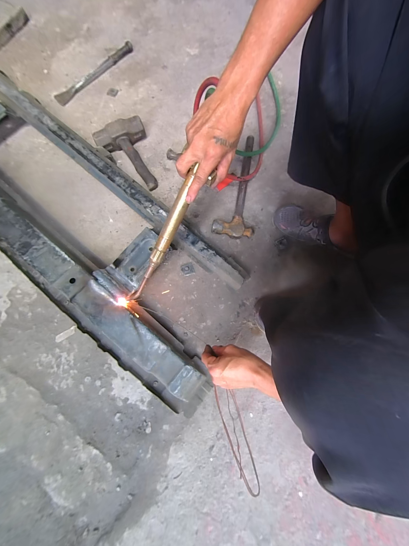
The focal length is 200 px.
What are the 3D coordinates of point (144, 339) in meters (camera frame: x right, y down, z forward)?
(-0.134, 0.148, 0.444)

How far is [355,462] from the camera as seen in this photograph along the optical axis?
0.096m

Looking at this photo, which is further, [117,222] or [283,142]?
[283,142]

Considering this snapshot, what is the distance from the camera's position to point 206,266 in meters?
0.522

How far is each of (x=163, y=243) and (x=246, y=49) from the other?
0.297m

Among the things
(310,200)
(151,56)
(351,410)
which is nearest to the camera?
(351,410)

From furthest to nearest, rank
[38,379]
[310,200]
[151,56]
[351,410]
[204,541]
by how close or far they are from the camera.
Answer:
[151,56]
[310,200]
[38,379]
[204,541]
[351,410]

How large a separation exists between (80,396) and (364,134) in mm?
765

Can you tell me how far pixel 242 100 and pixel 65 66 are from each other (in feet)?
2.999

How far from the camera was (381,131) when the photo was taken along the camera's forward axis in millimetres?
268

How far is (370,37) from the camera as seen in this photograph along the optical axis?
229mm

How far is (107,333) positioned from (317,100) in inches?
22.03

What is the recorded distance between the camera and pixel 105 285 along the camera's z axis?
46.1cm

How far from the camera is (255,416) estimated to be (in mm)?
448

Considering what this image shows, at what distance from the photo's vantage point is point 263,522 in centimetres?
38.5

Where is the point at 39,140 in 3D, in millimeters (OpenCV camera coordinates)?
(-554, -444, 667)

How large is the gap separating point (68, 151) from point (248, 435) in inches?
35.12

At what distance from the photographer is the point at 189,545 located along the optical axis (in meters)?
0.394

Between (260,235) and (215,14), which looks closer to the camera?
(260,235)

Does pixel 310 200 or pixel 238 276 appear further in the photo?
pixel 310 200

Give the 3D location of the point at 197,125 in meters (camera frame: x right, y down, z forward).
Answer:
(-0.010, -0.221, 0.299)

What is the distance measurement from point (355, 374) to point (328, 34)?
381 millimetres

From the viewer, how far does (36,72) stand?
0.738m
